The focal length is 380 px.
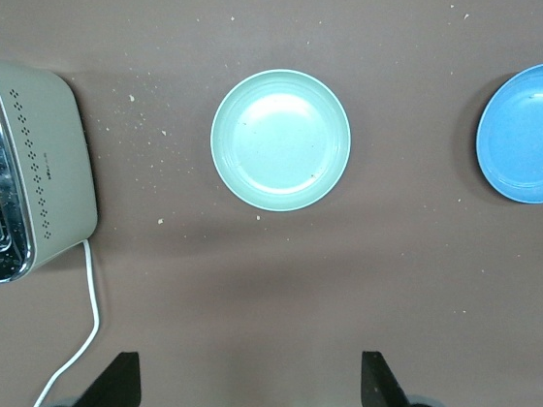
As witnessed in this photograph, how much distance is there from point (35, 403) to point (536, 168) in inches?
35.91

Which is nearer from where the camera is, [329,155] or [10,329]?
[329,155]

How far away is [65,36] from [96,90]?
8.0 cm

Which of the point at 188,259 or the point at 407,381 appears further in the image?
the point at 407,381

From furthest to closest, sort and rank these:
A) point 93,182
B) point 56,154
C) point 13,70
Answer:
point 93,182
point 56,154
point 13,70

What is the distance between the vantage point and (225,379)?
25.17 inches

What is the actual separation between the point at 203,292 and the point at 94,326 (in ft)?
0.621

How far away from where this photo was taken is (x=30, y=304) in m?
0.609

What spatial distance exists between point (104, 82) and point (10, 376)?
20.63 inches

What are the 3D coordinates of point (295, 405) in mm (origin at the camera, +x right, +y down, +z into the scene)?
(42, 359, 650)

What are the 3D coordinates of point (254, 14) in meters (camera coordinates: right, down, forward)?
(-0.023, -0.261, 0.524)

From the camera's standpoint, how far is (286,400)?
64.9cm

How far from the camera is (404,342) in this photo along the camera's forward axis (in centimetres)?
62.6

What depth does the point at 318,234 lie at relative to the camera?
58.8 cm

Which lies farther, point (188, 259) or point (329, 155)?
point (188, 259)

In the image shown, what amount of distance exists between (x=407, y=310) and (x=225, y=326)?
304mm

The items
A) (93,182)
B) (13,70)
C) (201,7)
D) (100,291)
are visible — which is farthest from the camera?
(100,291)

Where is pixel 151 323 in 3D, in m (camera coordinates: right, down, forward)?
(-0.199, 0.199, 0.617)

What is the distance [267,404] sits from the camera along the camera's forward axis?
0.650 metres

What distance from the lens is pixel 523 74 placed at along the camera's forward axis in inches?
20.40

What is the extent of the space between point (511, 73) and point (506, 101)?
4.1 cm

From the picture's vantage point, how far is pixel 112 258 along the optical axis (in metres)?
0.594

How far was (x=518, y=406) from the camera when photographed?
2.140 feet
